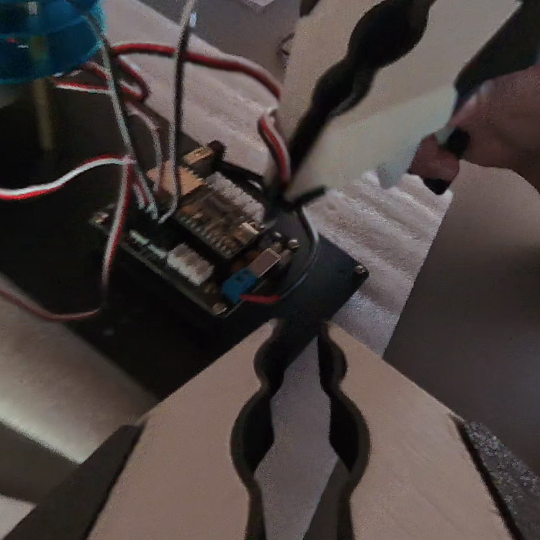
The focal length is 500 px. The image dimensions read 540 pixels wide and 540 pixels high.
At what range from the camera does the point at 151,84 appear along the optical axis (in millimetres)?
333

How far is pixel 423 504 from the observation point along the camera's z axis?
0.230ft

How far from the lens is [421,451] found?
0.081 metres

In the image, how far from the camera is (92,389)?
0.629 ft

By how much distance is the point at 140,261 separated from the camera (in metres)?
0.218

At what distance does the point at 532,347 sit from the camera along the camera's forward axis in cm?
28.0

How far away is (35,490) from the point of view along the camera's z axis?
6.52 inches
